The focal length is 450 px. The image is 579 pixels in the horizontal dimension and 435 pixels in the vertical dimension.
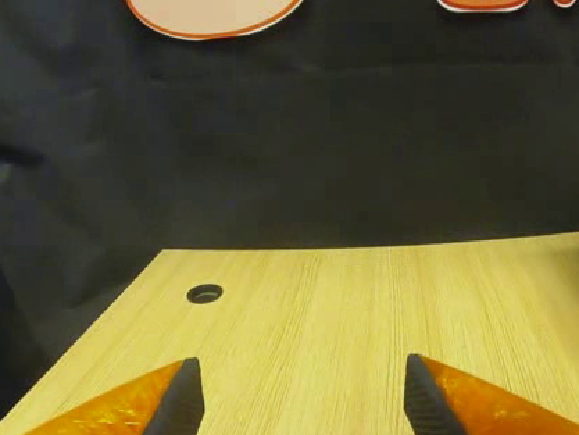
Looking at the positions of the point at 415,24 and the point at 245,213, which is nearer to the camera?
the point at 415,24

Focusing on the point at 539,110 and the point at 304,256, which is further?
the point at 304,256

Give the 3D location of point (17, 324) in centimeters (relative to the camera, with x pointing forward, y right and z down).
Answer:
(64.7, -46.8, 22.0)

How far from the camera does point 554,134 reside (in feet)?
1.700

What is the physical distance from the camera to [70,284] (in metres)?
0.696

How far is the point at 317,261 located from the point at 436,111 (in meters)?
0.305

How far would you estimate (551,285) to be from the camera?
0.516 m

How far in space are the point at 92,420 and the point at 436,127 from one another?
53.2 cm

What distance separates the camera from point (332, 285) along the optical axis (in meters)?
0.609

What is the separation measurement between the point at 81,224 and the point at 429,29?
609 millimetres

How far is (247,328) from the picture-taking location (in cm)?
54.7

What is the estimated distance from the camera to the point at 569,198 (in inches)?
22.54

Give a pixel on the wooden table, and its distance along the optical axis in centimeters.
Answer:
(315, 335), 51.8 centimeters

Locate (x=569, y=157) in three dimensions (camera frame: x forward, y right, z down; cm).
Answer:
(53.5, 39.7, -8.8)

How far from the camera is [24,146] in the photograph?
57.3cm

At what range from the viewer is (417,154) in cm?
56.4

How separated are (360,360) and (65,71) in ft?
1.889
